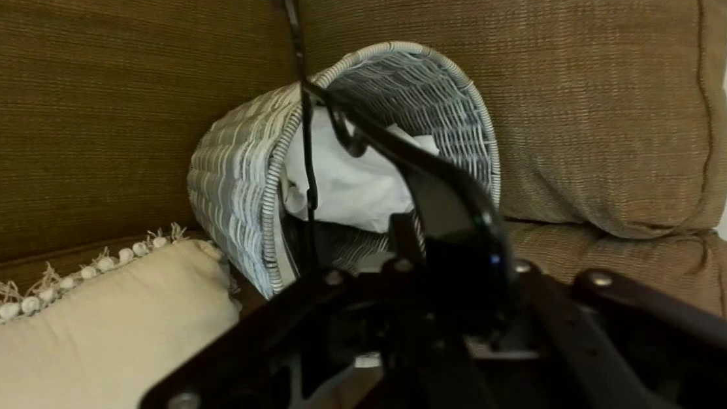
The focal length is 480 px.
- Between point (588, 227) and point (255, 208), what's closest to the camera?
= point (255, 208)
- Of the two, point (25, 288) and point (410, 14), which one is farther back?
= point (410, 14)
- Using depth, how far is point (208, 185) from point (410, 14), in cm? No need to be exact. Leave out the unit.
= 29
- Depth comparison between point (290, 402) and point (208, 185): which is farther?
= point (208, 185)
